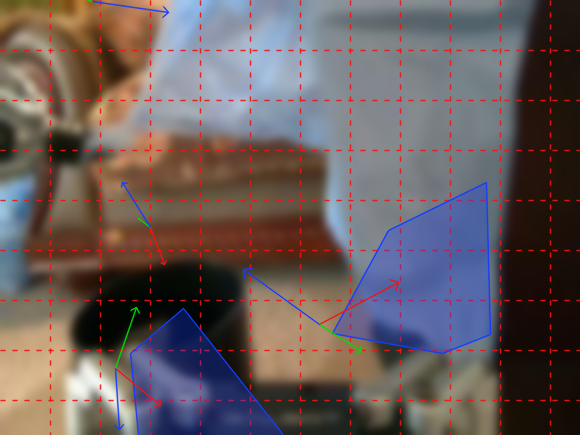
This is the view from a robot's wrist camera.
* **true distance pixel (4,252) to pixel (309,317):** 98.4 centimetres.
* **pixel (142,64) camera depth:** 108.9 centimetres.
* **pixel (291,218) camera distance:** 105.6 centimetres.
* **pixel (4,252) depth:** 125.1 centimetres.
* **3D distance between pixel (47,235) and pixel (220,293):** 80.7 centimetres.
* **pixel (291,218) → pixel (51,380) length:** 61.5 centimetres.
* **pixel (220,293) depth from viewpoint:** 61.1 centimetres.
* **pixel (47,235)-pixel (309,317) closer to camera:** Pixel (309,317).
